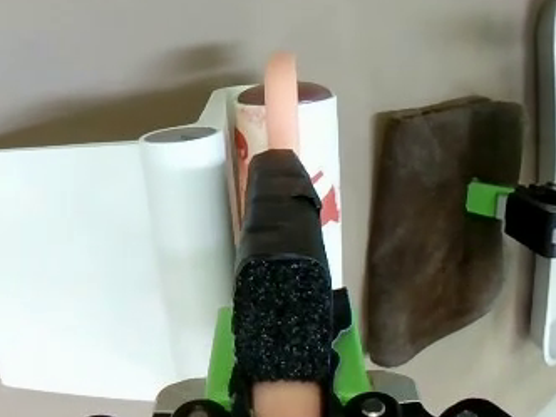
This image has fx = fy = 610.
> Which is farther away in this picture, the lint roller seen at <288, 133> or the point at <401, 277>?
point at <401, 277>
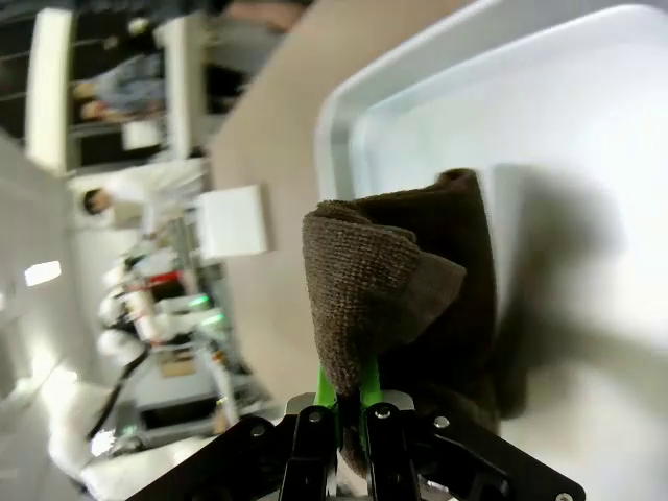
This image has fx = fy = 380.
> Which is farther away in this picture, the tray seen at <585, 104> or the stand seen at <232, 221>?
stand
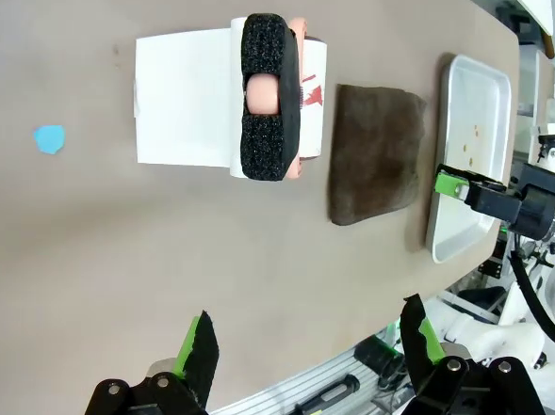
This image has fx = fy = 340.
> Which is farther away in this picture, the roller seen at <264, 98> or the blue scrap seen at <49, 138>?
blue scrap
